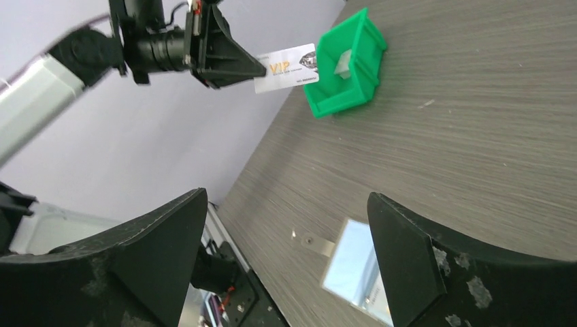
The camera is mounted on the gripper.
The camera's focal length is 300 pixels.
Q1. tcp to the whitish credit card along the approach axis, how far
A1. around 26.2 cm

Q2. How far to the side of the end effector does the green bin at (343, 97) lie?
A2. right 9.5 cm

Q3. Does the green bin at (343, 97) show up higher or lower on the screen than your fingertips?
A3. higher

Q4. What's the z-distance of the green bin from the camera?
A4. around 51.3 cm

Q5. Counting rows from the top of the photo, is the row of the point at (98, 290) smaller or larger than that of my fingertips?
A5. larger

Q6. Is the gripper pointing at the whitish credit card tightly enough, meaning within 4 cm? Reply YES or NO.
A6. NO

